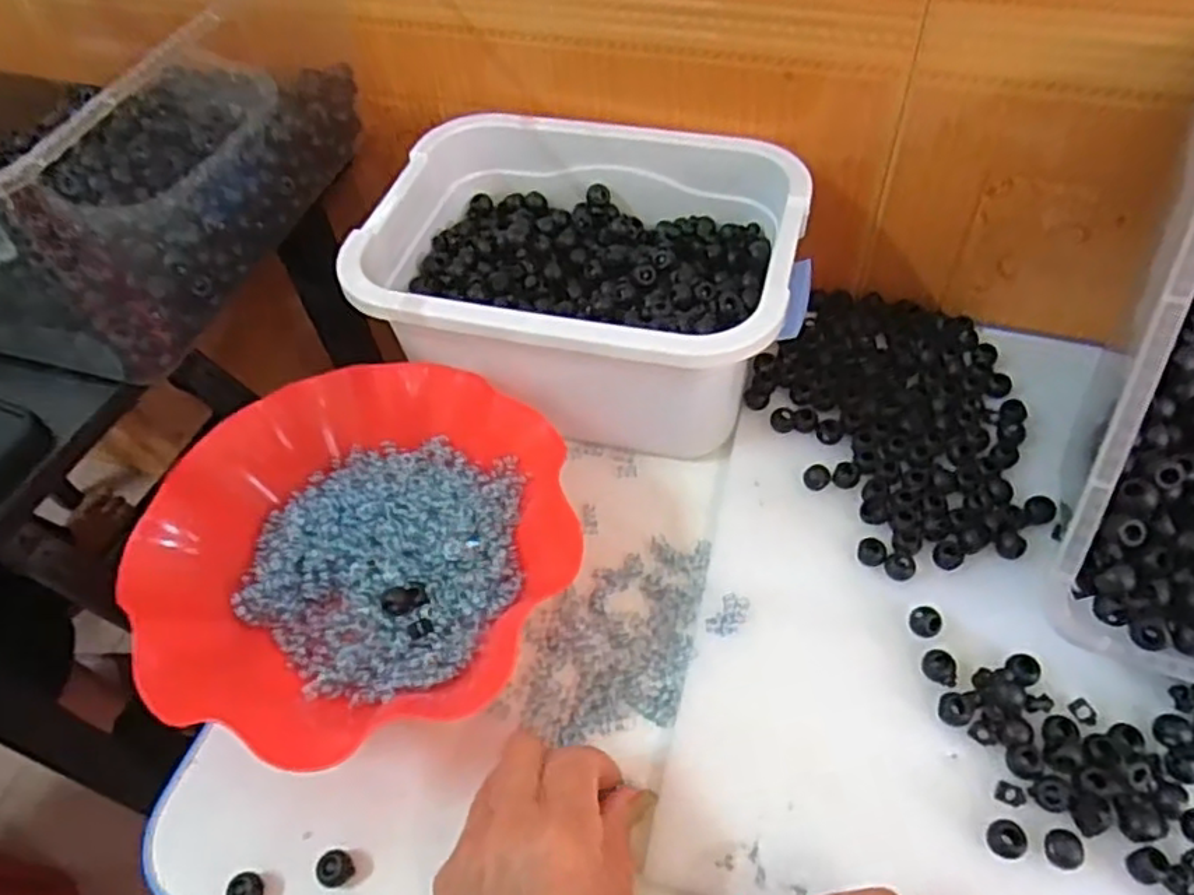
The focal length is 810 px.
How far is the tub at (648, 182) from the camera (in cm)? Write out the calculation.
Opposite edges: (338, 282), (809, 282)
Physical span ~ 29.6 cm
Apparent span = 809 - 338 = 471 px
Distance from the camera = focal length * physical span / apparent span = 810 * 29.6 / 471 = 50.9 cm
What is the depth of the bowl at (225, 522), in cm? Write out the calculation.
Opposite edges: (119, 564), (581, 564)
Physical span ~ 25.4 cm
Apparent span = 581 - 119 = 462 px
Distance from the camera = focal length * physical span / apparent span = 810 * 25.4 / 462 = 44.5 cm
